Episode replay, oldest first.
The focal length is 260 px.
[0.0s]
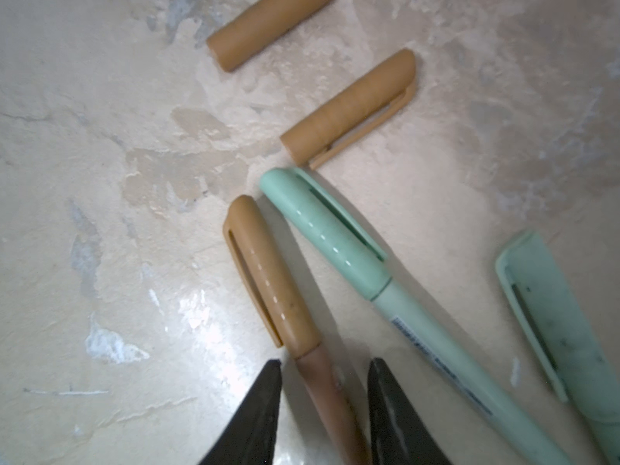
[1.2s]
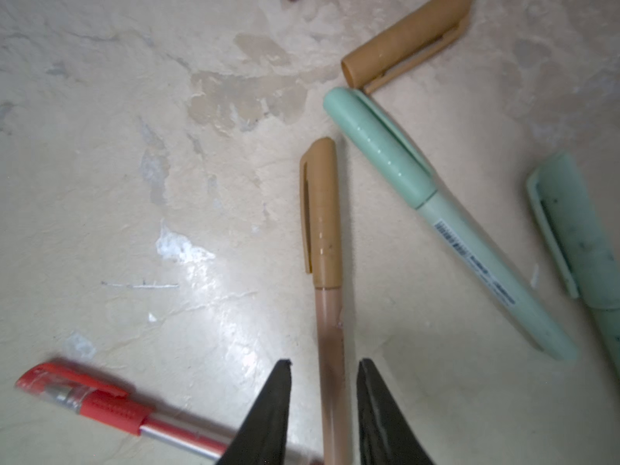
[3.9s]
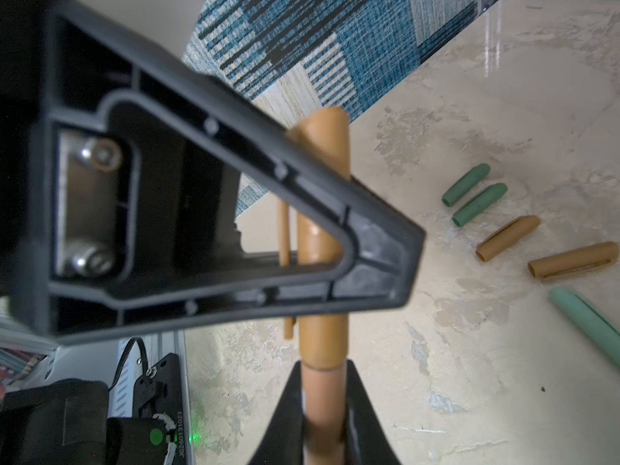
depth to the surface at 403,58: 48.0 centimeters.
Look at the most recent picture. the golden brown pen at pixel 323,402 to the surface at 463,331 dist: 20.4 centimeters.
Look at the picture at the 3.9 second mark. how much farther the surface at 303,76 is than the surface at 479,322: 21.7 centimeters.
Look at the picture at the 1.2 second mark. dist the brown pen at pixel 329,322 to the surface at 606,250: 10.8 centimeters.
